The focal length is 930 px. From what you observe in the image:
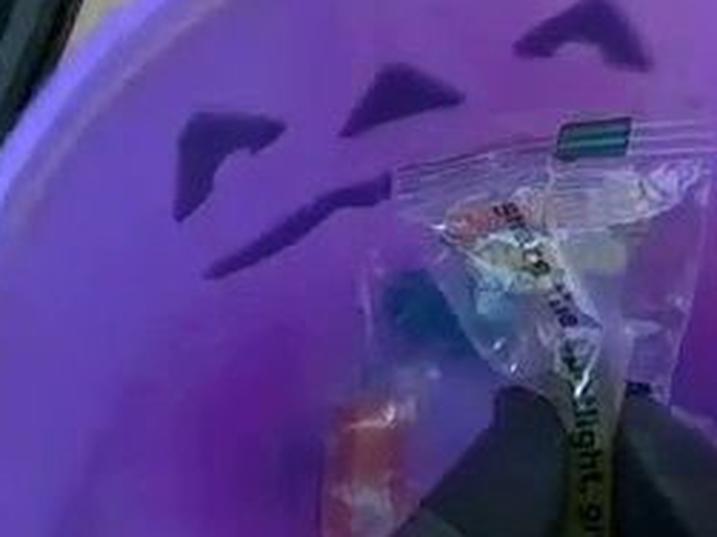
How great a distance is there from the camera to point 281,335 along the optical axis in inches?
9.33

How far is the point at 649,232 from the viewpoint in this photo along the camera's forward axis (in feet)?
0.325

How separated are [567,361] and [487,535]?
0.116ft

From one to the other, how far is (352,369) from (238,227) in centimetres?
6.3

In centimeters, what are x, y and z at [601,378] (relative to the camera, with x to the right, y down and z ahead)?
(2.7, 1.2, 9.9)

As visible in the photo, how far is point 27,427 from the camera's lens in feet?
0.491

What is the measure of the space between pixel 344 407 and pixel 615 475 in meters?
0.161

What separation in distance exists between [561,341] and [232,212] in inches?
4.22

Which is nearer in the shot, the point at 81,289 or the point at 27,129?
the point at 27,129

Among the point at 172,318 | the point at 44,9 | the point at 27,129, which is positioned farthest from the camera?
the point at 44,9

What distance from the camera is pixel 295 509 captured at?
241 mm

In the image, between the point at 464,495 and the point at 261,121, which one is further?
the point at 261,121

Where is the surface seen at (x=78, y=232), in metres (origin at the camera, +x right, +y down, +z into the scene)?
(-0.043, -0.006, 0.153)

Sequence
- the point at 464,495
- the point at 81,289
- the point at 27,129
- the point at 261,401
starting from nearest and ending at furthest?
the point at 464,495, the point at 27,129, the point at 81,289, the point at 261,401

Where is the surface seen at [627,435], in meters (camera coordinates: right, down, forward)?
(0.026, 0.016, 0.088)

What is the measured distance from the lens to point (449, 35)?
0.177 meters

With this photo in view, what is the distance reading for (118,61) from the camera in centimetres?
14.0

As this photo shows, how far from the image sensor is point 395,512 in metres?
0.237

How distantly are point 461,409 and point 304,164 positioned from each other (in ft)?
0.272

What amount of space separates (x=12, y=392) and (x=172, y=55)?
0.183 feet

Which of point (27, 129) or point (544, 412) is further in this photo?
point (27, 129)

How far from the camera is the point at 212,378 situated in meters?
0.217

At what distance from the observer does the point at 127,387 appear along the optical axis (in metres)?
0.182
